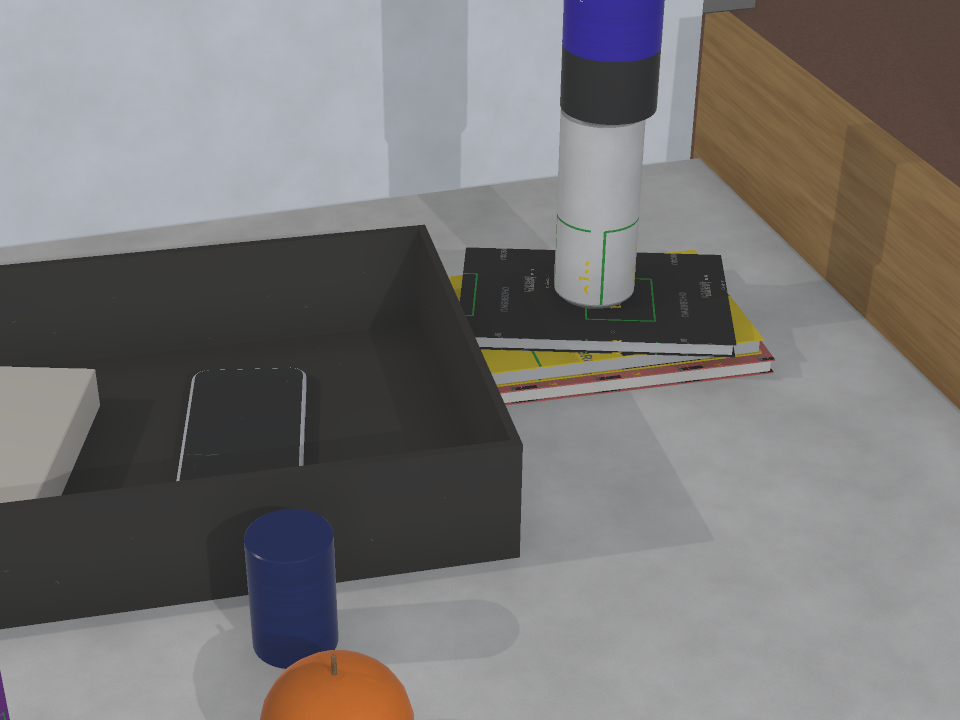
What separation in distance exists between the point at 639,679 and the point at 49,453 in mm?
356

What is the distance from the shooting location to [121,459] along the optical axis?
95.3cm

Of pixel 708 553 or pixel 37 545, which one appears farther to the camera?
pixel 708 553

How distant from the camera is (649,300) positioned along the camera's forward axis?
1.06 metres

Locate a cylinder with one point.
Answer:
[291, 586]

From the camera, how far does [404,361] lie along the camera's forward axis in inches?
41.35

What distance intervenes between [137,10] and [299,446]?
0.41m

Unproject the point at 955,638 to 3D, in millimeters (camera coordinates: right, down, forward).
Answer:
(245, 143, 830)

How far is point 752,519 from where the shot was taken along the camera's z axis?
0.91 meters

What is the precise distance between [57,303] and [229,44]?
11.64 inches

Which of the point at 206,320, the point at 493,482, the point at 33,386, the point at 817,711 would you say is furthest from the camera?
the point at 206,320

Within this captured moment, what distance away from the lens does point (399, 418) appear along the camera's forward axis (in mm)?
993

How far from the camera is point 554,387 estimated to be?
3.332ft

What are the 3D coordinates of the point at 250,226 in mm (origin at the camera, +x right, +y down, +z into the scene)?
(-173, -101, 1220)

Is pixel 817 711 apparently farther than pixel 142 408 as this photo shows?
No

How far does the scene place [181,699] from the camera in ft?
2.58

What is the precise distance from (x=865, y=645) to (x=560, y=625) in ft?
0.51

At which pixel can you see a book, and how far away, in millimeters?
[641, 324], 1037 millimeters

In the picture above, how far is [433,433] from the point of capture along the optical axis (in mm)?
980
